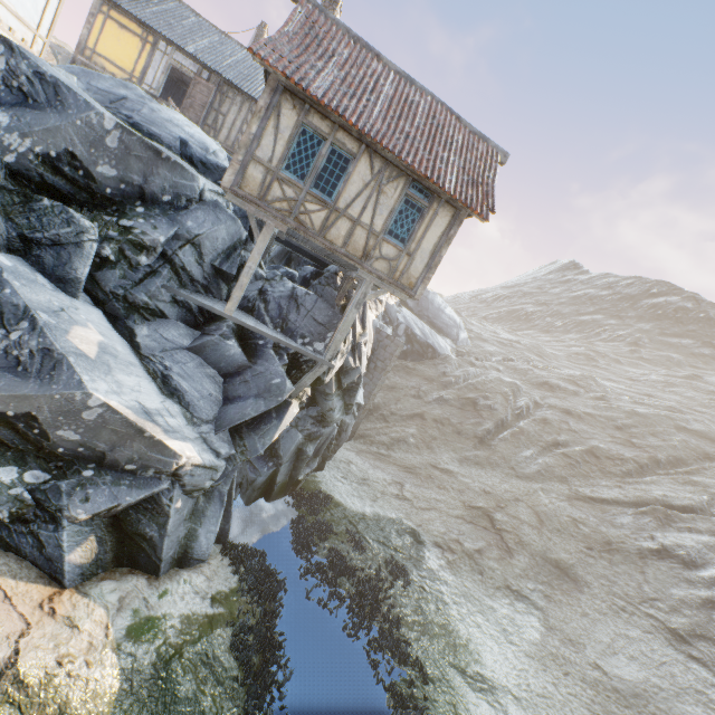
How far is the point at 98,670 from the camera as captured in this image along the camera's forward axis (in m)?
6.30

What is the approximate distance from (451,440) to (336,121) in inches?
899

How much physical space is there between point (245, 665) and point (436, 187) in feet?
42.5

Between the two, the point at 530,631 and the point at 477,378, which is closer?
the point at 530,631

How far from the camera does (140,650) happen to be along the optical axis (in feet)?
22.8

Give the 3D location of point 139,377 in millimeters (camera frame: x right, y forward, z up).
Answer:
(-5183, 8484, -464)

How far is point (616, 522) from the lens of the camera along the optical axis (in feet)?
67.7

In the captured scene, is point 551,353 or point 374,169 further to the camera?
point 551,353

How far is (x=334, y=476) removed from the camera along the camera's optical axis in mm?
19406

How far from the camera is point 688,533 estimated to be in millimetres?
19672

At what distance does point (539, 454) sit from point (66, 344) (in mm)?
28740

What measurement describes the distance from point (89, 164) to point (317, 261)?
32.3 feet

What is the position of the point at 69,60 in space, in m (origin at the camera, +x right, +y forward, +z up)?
(-14.06, 17.47, 14.49)

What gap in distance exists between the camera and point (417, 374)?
3484cm

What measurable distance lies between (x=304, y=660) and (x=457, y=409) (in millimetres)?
23738

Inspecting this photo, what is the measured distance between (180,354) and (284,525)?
26.8ft

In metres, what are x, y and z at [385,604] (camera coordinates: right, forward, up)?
(0.98, 12.35, -8.55)

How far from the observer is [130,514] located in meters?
8.47

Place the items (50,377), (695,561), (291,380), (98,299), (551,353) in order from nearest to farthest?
(50,377)
(98,299)
(291,380)
(695,561)
(551,353)

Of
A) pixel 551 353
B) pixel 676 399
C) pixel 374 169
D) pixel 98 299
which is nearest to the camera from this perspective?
pixel 98 299

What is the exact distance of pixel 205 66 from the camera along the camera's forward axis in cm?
1798

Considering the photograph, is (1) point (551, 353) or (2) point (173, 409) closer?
(2) point (173, 409)

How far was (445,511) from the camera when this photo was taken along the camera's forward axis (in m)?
19.0
